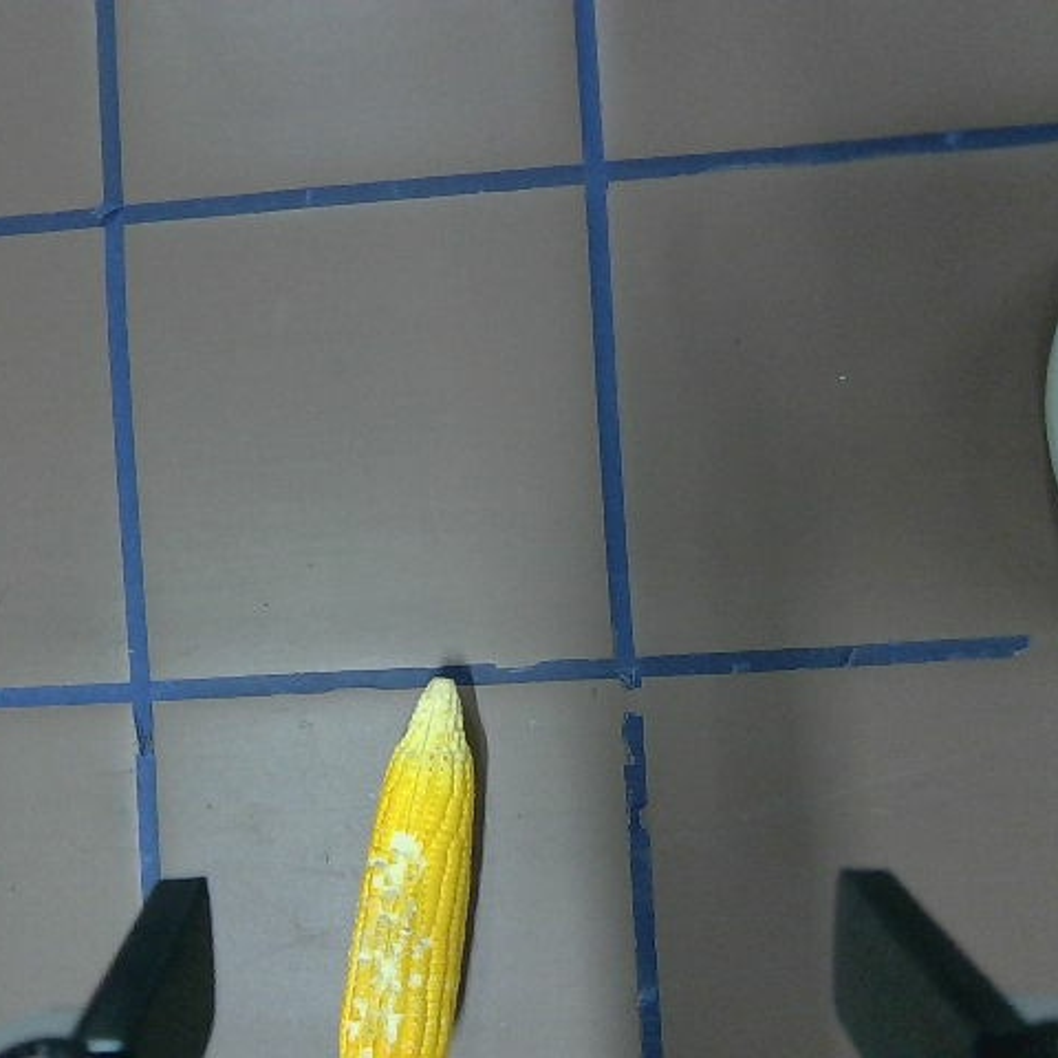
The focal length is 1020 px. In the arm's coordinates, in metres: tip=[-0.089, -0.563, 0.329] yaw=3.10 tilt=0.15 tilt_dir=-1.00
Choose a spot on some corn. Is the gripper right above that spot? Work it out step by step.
Corn: pixel (413, 915)
Going straight down, the gripper lands at: (523, 662)
Error right in the image ~ -0.051 m
Error up in the image ~ -0.107 m
Image right, in the arm's axes = (cos(yaw), sin(yaw)) = (cos(3.10), sin(3.10)) = (-0.999, 0.042)
Image up, in the arm's axes = (-sin(yaw), cos(yaw)) = (-0.042, -0.999)
Move = error right * image right + error up * image up = -0.051 * (-0.999, 0.042) + (-0.107) * (-0.042, -0.999) = (0.055, 0.105) m
Target = tip + move = (-0.089, -0.563) + (0.055, 0.105) = (-0.034, -0.458) m
Distance to move = sqrt(0.055**2 + 0.105**2) = 0.119 m
Lined up (within 0.02 m)? 0.119 >= 0.02, so no
